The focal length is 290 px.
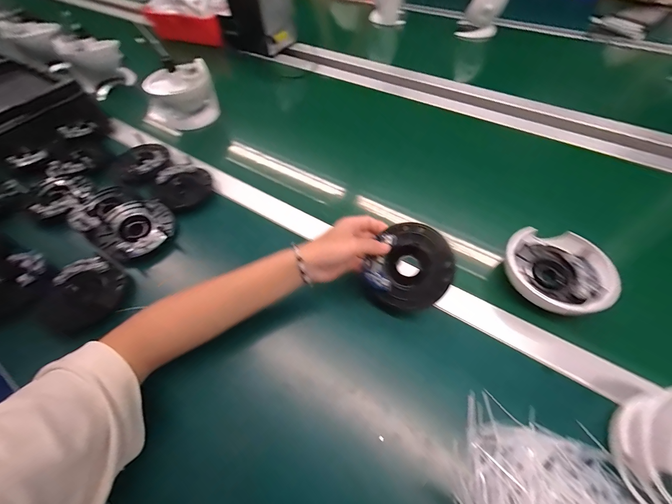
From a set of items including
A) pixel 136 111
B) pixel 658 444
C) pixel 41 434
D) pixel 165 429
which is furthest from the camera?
pixel 136 111

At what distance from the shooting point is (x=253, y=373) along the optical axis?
37.1 cm

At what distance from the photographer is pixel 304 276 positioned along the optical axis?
12.80 inches

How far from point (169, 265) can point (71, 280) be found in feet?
0.387

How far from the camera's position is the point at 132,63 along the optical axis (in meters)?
0.753

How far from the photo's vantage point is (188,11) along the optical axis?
2.521ft

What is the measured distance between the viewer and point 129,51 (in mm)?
706

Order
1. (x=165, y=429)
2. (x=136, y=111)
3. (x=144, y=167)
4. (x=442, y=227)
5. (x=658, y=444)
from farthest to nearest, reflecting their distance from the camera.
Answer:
(x=442, y=227), (x=136, y=111), (x=144, y=167), (x=165, y=429), (x=658, y=444)

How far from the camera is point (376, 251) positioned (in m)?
0.340

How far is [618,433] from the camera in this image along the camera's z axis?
0.274 metres

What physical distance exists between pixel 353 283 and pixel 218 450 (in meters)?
0.253

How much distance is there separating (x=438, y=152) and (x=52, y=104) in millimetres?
992

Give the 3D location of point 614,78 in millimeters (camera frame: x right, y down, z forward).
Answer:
(845, -526, 880)

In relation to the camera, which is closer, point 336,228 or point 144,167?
point 336,228

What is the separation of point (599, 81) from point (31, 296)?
1.450m

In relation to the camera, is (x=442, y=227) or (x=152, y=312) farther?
(x=442, y=227)

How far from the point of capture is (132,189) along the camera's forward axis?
0.506 metres

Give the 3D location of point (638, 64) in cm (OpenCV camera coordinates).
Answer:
(87.5, -54.2, 84.0)

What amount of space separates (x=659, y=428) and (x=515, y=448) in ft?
0.368

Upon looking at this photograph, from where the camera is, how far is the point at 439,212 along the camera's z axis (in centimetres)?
104.7

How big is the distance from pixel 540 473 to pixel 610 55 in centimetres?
115.8

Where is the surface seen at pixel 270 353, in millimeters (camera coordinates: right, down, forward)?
(-86, 135, 385)
